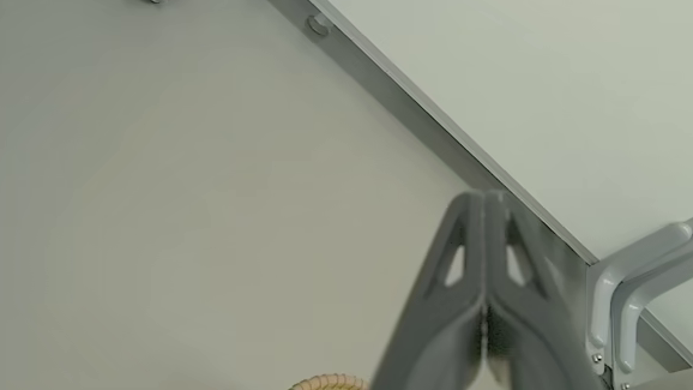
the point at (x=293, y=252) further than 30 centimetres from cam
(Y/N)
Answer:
Y.
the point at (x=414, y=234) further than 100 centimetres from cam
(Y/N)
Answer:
N.
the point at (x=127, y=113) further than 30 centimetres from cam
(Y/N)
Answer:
Y.
